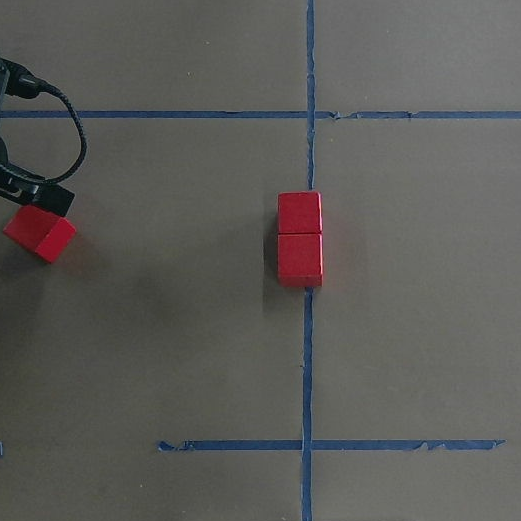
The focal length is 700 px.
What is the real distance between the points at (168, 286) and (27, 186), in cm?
21.2
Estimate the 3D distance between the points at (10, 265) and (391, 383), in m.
0.47
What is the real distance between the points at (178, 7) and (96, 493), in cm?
61.3
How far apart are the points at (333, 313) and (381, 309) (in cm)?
5.6
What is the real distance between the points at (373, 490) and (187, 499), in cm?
19.6
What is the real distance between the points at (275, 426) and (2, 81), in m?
0.45
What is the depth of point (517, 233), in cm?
84.6
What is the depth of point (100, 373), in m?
0.78
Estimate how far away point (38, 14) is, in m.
0.95
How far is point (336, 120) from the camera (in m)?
0.90
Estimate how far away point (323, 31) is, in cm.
94.2
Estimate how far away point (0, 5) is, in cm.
95.2
